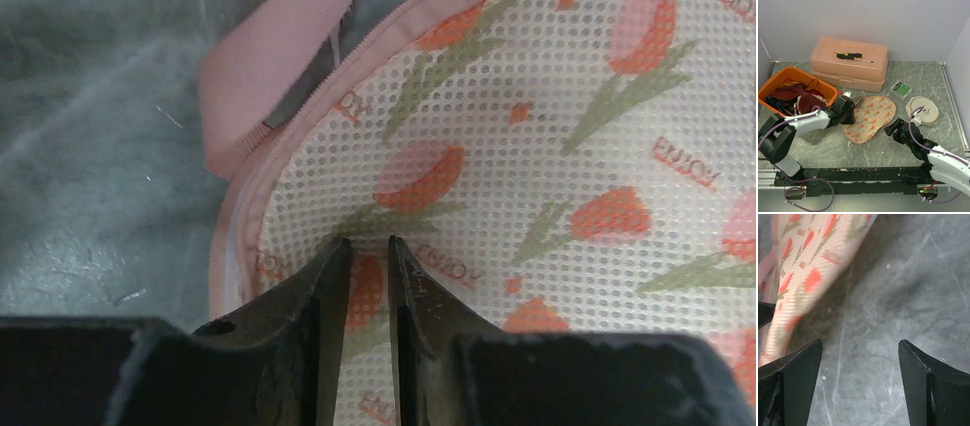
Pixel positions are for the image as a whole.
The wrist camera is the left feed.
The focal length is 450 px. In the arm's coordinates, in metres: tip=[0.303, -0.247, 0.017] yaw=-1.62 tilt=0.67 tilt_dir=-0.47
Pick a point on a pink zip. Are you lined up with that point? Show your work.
Pink zip: at (246, 220)
Going straight down, the gripper lands at: (366, 243)
Gap right in the picture ≈ -0.038 m
Gap up in the picture ≈ 0.014 m
Picture right, in the arm's axes = (cos(yaw), sin(yaw)) = (cos(-1.62), sin(-1.62)) = (-0.049, -0.999)
Picture up, in the arm's axes = (-sin(yaw), cos(yaw)) = (0.999, -0.049)
Move = gap right × picture right + gap up × picture up = -0.038 × (-0.049, -0.999) + 0.014 × (0.999, -0.049) = (0.016, 0.037) m
Goal = tip + move = (0.303, -0.247) + (0.016, 0.037) = (0.319, -0.210) m
Distance to move = √(0.016² + 0.037²) = 0.040 m
Lined up (within 0.02 m)? 0.040 ≥ 0.02, so no
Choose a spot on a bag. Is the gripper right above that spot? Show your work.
Bag: at (589, 148)
Going straight down, the gripper lands at: (366, 243)
Gap right in the picture ≈ 0.063 m
Gap up in the picture ≈ 0.034 m
Picture right, in the arm's axes = (cos(yaw), sin(yaw)) = (cos(-1.62), sin(-1.62)) = (-0.049, -0.999)
Picture up, in the arm's axes = (-sin(yaw), cos(yaw)) = (0.999, -0.049)
Move = gap right × picture right + gap up × picture up = 0.063 × (-0.049, -0.999) + 0.034 × (0.999, -0.049) = (0.031, -0.065) m
Goal = tip + move = (0.303, -0.247) + (0.031, -0.065) = (0.334, -0.312) m
Distance to move = √(0.031² + (-0.065)²) = 0.072 m
Lined up (within 0.02 m)? 0.072 ≥ 0.02, so no
